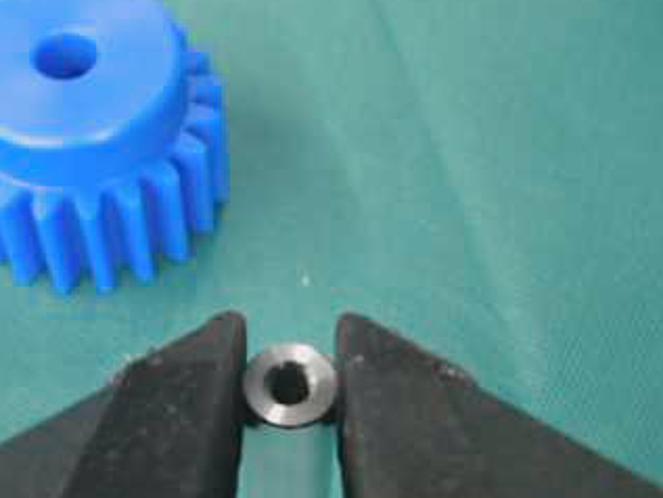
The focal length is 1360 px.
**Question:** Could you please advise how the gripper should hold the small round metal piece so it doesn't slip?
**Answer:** Keep a steady, even grip on opposite sides of its round outer wall.

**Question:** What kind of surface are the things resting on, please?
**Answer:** A green, cloth-like surface

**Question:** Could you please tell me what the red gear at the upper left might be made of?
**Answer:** The gear at the upper left is actually blue rather than red, and it looks like plastic.

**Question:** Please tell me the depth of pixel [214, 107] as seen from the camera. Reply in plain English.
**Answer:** Somewhere near 30.4 cm.

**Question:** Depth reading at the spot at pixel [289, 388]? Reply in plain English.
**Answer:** Approximately 14.6 cm.

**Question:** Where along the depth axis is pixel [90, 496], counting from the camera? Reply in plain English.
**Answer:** 9.9 cm, roughly.

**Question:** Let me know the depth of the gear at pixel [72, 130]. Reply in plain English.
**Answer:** Around 27.5 cm.

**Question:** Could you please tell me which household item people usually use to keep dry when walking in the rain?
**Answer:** An umbrella

